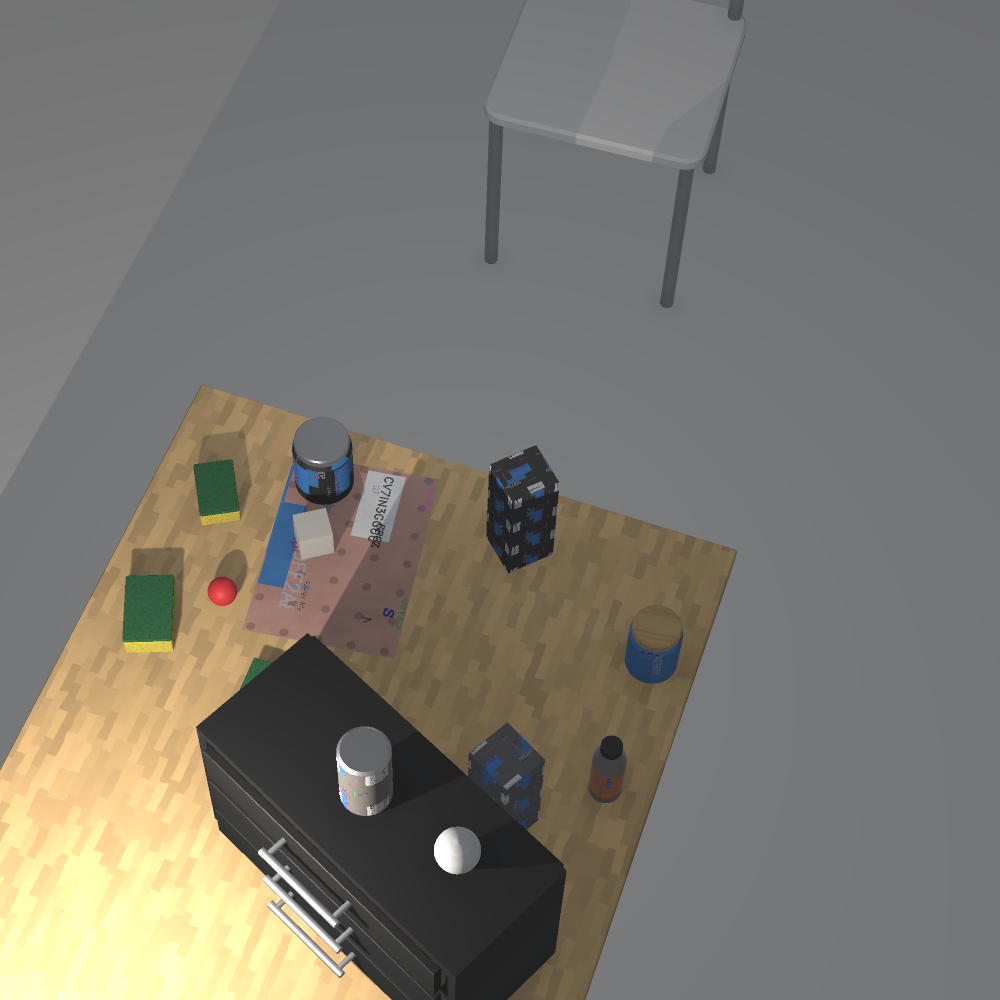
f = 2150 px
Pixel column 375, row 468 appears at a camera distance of 325 centimetres.
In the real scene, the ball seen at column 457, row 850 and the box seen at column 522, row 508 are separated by 62 centimetres, point to point.
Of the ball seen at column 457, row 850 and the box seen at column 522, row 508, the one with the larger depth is the box.
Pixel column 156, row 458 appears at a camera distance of 422 centimetres.
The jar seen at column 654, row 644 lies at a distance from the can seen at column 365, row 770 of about 59 centimetres.
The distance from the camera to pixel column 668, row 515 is 419 centimetres.
